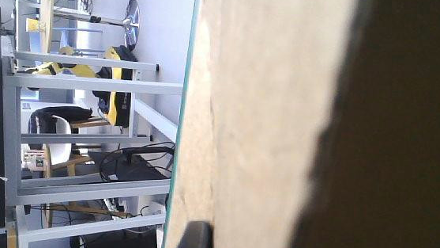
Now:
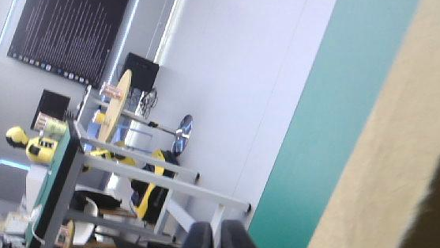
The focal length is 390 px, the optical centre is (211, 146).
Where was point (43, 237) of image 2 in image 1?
[3, 175]
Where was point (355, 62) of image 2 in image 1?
out of view
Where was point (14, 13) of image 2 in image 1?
out of view
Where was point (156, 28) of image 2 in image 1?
out of view
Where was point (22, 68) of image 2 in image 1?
out of view
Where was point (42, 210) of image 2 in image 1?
out of view
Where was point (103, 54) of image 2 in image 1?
out of view
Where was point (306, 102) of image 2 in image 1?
out of view
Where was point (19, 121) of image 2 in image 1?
out of view
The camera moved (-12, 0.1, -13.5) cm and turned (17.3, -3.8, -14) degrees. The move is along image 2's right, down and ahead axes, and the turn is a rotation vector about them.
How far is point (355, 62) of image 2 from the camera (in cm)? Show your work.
Match in image 1: out of view, so can't triangulate
Depth by eye: about 58.7 cm
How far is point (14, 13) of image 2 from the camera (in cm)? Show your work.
Match in image 1: out of view, so can't triangulate
Depth by eye: about 539.9 cm
